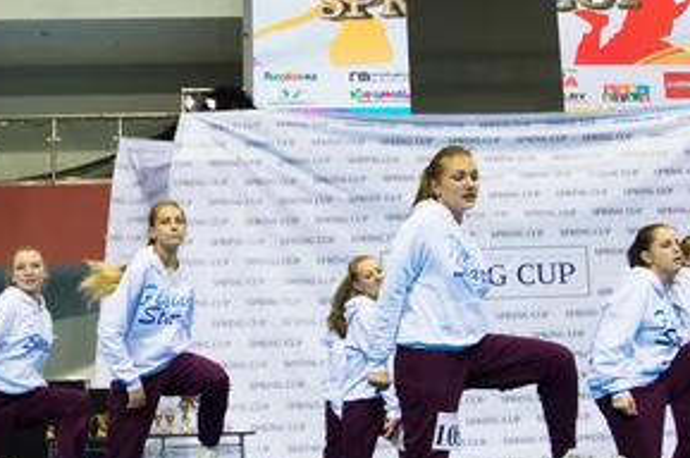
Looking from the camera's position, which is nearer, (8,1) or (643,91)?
(643,91)

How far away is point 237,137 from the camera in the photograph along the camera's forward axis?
433 inches

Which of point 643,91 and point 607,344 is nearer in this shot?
point 607,344

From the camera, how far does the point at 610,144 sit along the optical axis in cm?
1125

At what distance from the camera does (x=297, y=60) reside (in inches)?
520

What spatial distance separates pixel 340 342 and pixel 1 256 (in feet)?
26.6

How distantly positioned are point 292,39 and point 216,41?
4.78 m

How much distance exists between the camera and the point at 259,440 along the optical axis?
420 inches

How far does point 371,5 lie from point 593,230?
159 inches

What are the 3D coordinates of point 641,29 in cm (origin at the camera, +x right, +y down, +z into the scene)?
(360, -243, 1368)

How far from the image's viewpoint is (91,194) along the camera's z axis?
14.0 meters

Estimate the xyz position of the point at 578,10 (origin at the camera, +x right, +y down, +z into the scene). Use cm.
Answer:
(283, -264, 1356)

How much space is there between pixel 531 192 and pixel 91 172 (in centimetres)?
599

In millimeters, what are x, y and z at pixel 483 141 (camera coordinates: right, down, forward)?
(1375, -868, 11201)

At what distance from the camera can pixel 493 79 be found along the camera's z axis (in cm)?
1259

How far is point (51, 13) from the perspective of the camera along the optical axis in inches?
651

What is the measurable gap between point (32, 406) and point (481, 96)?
7852mm

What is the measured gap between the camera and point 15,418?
5.68 meters

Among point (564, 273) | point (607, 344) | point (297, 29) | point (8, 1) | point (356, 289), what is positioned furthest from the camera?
point (8, 1)

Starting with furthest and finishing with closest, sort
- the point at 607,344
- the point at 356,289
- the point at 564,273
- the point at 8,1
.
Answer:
1. the point at 8,1
2. the point at 564,273
3. the point at 356,289
4. the point at 607,344

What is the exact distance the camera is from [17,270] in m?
5.84

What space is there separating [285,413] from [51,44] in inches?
371
